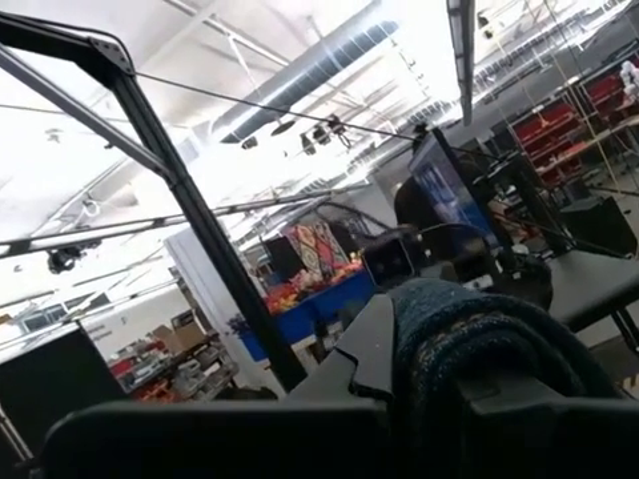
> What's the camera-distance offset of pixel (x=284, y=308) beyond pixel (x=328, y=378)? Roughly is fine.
2.79 m
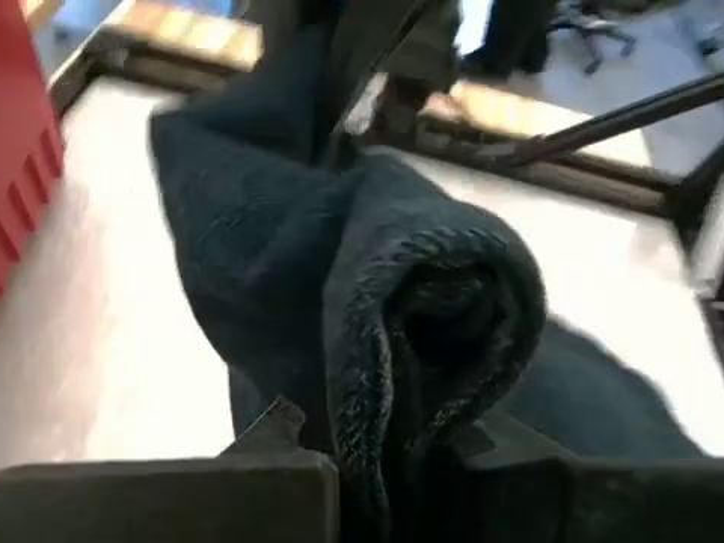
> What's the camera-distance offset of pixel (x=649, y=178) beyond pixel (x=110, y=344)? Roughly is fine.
0.30 m
